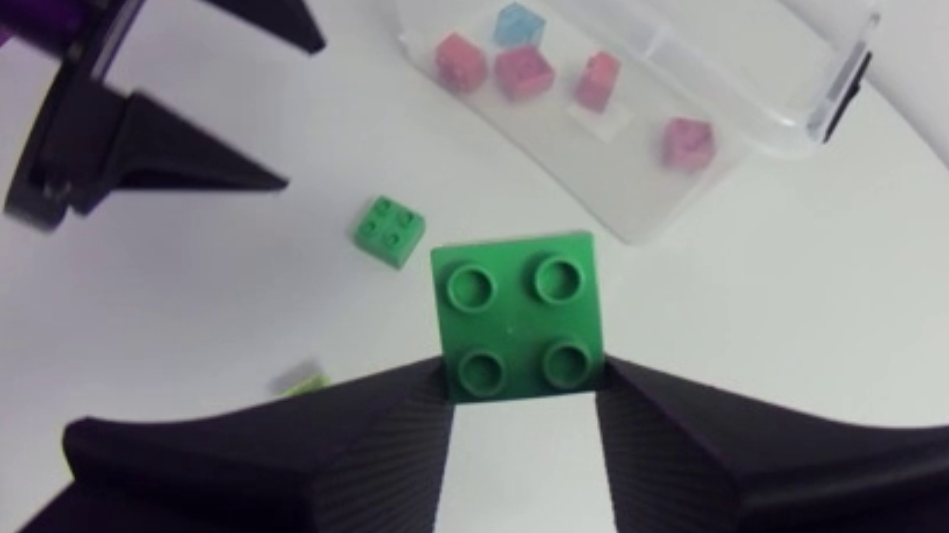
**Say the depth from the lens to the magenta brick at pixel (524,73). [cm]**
28.5

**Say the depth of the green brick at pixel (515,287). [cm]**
10.1

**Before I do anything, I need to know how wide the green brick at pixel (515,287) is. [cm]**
3.1

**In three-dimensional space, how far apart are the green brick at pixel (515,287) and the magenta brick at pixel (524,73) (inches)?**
8.2

